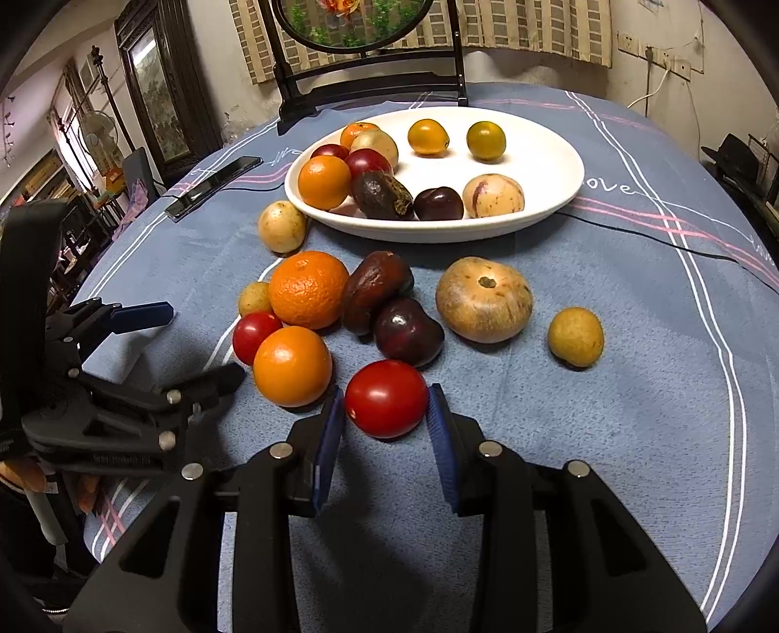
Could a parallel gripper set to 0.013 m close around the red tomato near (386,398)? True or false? False
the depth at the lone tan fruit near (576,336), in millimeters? Estimated at 110 mm.
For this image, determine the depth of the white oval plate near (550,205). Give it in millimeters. It's about 144 mm away.
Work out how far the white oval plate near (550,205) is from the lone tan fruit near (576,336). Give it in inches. Roughly 3.2 in in a straight line.
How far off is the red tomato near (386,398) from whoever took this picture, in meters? 0.103 m, roughly.
